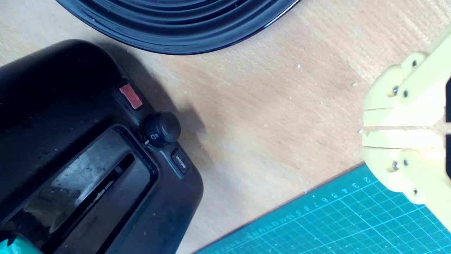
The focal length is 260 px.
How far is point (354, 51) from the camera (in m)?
0.233
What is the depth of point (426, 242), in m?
0.311
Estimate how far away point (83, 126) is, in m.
0.216
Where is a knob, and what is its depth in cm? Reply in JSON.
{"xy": [161, 128], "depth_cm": 25.8}
